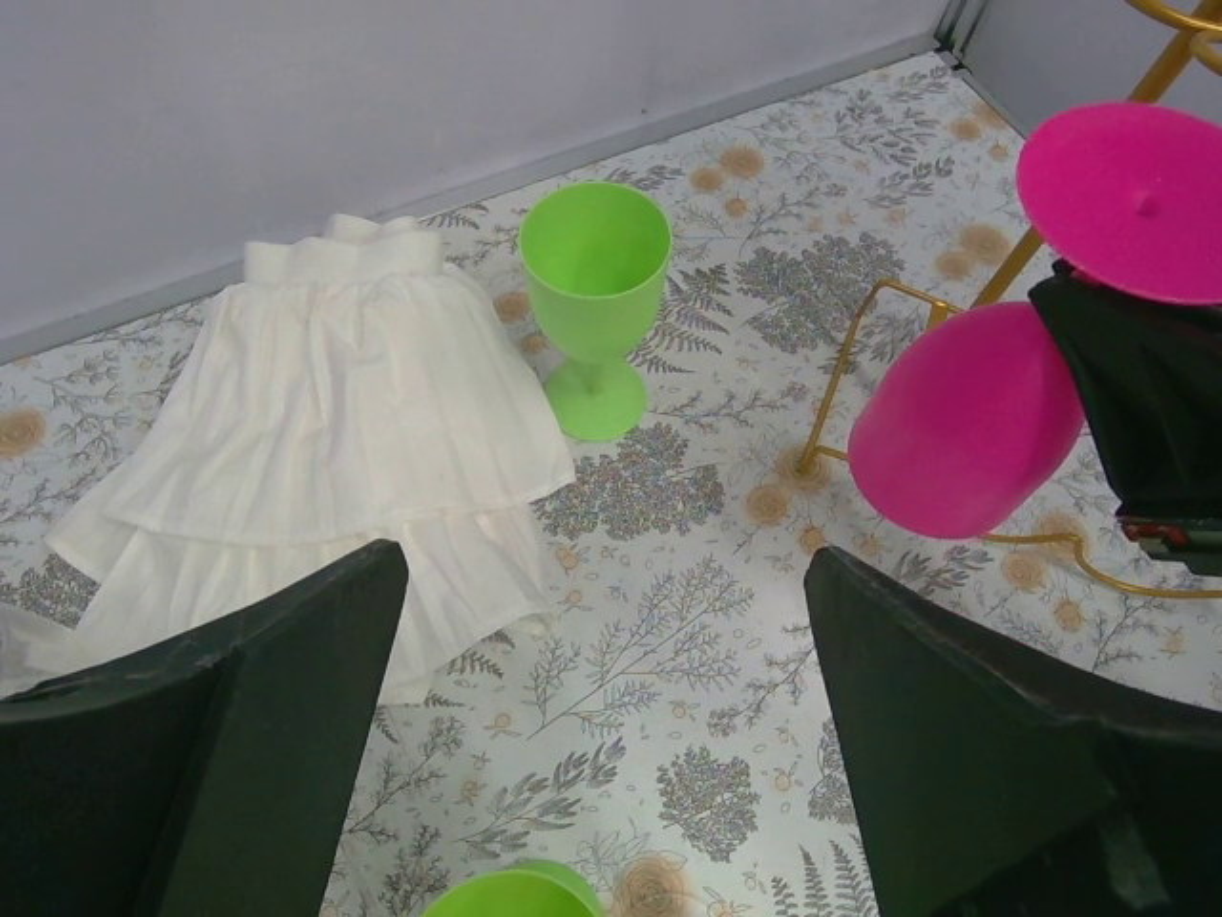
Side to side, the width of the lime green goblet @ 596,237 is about 7 cm.
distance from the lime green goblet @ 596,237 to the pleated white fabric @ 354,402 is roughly 19 cm
